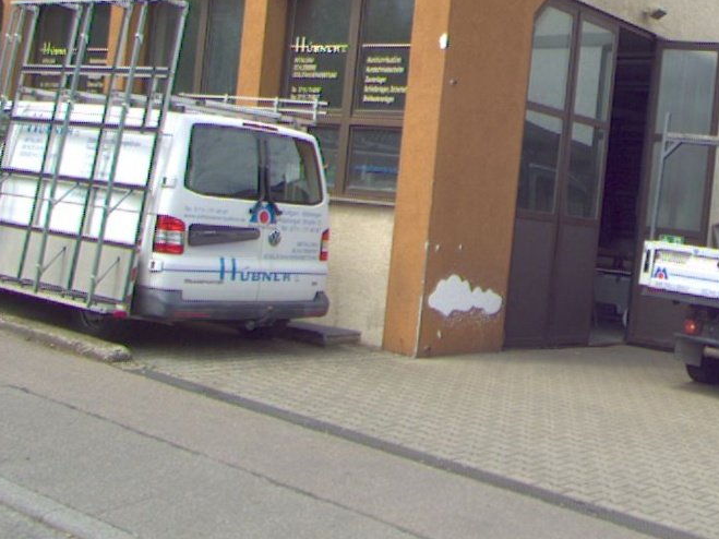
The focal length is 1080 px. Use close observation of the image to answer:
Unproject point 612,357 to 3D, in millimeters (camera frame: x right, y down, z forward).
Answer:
(2791, 940, 11644)

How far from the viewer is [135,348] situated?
927cm

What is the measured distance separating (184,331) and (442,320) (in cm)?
237

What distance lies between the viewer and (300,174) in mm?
9831

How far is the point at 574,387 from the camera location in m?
9.31

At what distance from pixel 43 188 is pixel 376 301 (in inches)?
120

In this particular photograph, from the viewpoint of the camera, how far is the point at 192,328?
1079cm

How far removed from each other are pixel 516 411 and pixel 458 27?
376 centimetres

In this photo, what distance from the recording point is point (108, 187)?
916cm

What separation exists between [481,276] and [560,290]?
1.56m

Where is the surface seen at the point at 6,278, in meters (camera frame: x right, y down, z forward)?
(-2.89, 0.07, 9.88)

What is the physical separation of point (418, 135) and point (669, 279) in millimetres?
2667

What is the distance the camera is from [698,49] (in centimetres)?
1238

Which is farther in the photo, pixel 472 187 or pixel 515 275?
pixel 515 275

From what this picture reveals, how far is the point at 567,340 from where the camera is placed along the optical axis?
467 inches

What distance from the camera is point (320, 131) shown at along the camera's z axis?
11472mm

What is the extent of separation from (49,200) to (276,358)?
225cm

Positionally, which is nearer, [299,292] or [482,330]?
[299,292]

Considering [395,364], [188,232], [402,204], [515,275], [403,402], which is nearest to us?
[403,402]

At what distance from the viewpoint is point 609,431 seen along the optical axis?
24.8 ft

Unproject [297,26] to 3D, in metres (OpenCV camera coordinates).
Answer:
(-0.63, -2.52, 11.96)

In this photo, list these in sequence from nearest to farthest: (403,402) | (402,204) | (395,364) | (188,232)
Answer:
1. (403,402)
2. (188,232)
3. (395,364)
4. (402,204)

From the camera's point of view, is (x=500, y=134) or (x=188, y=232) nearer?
(x=188, y=232)
